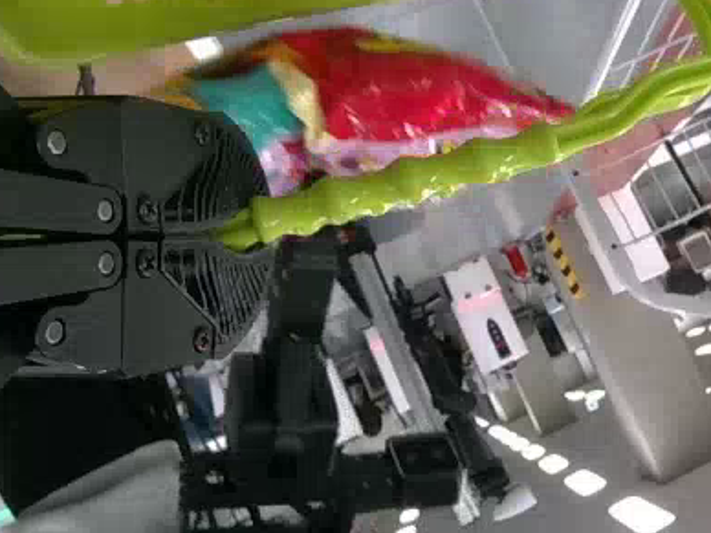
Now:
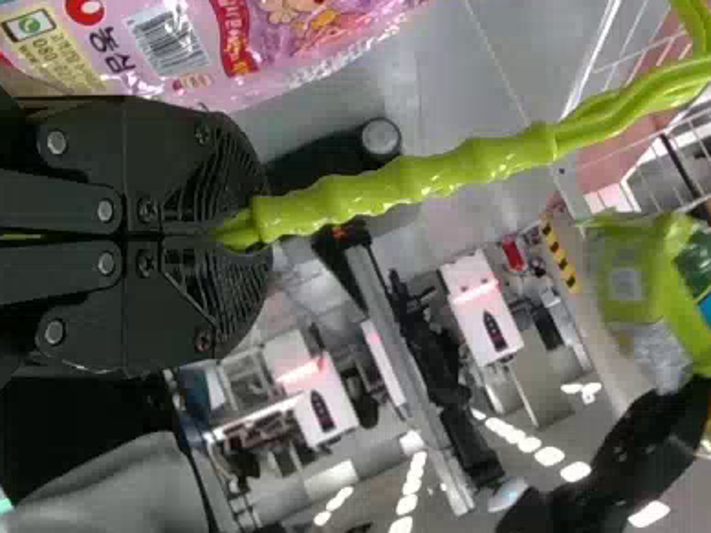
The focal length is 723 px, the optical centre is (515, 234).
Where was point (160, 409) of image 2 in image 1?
[163, 418]
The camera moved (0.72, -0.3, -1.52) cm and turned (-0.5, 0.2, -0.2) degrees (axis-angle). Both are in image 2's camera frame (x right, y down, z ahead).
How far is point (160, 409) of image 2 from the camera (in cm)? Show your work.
Match in image 1: (163, 418)
Lens distortion: small
Corrected for the turn = (163, 418) rotated by (0.5, -0.2, 0.2) degrees = (160, 410)
Shift in y = 410 - 409 = 1 px, too small to triangulate
Depth by eye ~ 143.4 cm
